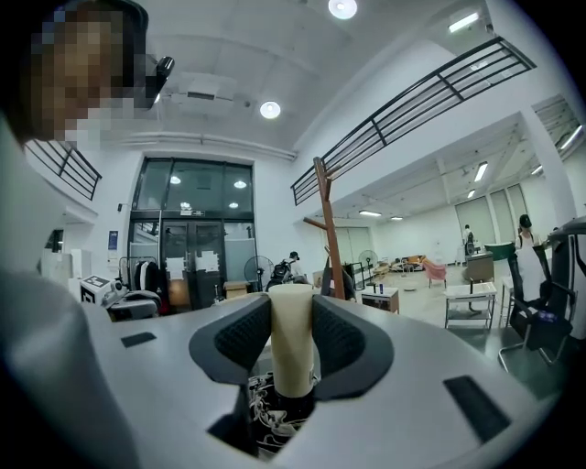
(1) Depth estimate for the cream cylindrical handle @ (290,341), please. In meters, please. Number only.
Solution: 0.090
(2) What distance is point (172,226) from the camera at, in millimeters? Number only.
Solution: 2864
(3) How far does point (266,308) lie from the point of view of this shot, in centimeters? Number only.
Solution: 9.2
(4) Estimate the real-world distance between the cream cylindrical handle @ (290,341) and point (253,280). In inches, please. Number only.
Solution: 144.7
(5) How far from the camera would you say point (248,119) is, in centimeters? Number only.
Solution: 323.5
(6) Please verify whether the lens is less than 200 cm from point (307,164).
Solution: No
